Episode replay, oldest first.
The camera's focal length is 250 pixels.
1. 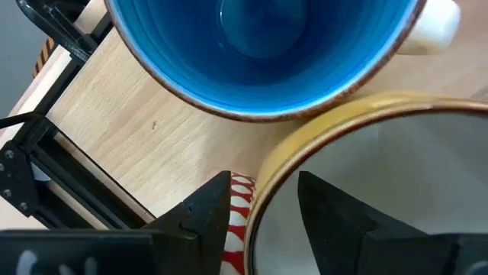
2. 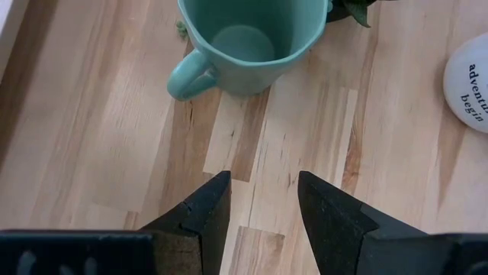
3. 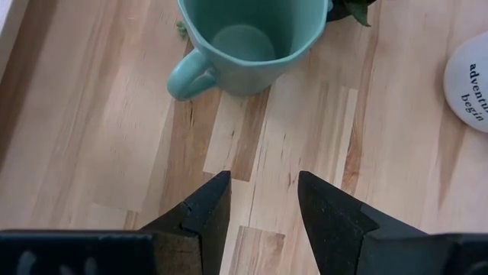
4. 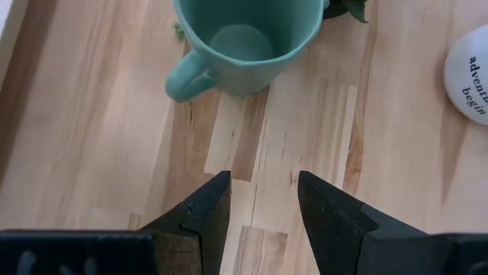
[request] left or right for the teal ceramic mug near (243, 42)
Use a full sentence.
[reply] Aligning the TCP with the teal ceramic mug near (243, 42) requires a shift to the left.
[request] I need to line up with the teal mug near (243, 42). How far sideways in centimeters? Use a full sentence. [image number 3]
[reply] The lateral shift required before the jaws line up with the teal mug near (243, 42) is 1.3 cm to the left.
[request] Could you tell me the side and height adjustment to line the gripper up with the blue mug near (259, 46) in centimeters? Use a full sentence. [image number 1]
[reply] Depth aside, aligning with the blue mug near (259, 46) needs a move of 0.1 cm to the left and 5.8 cm up.
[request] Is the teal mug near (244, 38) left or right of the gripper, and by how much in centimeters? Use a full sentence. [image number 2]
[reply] The horizontal offset in the image from the tool tip to the teal mug near (244, 38) is 1.2 cm to the left.
